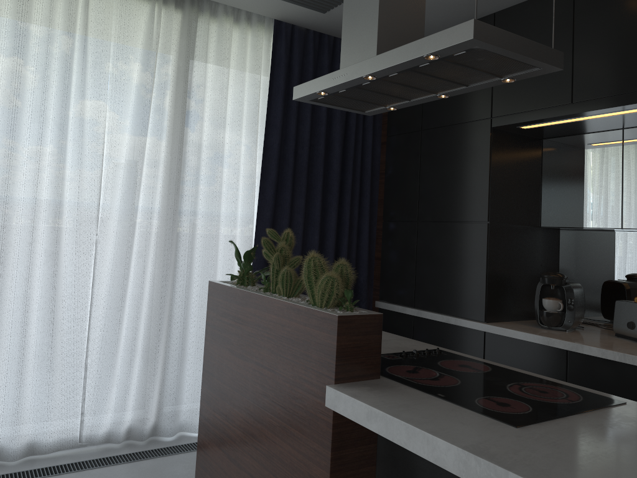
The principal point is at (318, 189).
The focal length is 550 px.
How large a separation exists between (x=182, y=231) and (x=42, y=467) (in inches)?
53.2

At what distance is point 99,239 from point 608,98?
266 centimetres

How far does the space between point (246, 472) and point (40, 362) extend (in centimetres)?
137

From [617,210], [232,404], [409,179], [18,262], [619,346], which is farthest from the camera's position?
[409,179]

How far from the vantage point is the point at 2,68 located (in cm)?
278

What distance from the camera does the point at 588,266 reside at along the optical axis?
130 inches

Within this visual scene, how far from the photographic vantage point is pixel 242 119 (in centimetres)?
345

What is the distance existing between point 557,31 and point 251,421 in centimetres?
239

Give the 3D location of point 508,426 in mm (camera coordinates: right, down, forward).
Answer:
(469, 583, 1356)

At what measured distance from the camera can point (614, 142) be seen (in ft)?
9.94

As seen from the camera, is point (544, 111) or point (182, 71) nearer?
point (544, 111)

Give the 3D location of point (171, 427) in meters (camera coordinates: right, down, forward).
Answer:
(-0.83, 1.35, 3.11)

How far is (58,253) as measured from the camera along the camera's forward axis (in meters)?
2.81

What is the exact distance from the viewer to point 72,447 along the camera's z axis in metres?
2.91

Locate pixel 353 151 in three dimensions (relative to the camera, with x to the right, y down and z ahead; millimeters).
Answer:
(239, -265, 3797)

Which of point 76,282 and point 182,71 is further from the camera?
point 182,71

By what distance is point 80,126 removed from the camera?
291cm

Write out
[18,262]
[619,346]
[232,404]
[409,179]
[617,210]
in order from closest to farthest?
[232,404], [619,346], [18,262], [617,210], [409,179]

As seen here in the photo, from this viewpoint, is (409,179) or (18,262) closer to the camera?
(18,262)

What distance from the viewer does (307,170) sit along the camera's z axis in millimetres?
3601

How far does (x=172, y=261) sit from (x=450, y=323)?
5.45 feet

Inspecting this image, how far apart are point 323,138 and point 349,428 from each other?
2.27 metres

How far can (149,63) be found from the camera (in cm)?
309
